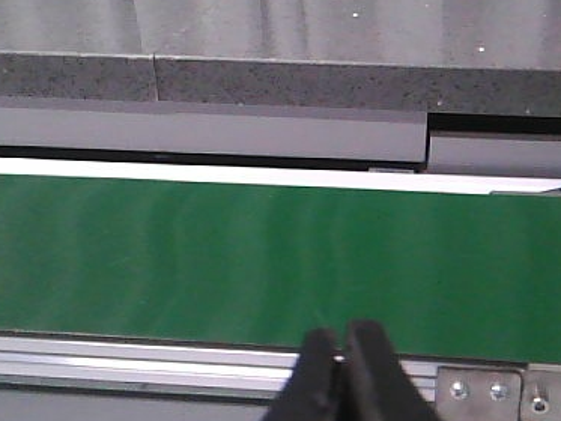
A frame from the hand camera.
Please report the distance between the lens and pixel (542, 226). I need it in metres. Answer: roughly 0.378 metres
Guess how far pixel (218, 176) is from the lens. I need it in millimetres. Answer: roughly 607 millimetres
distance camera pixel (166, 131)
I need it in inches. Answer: roughly 24.7 inches
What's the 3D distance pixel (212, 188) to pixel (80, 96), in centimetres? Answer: roughly 22.4 centimetres
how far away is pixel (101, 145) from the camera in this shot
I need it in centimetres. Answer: roughly 64.5 centimetres
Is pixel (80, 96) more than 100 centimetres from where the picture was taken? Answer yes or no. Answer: no
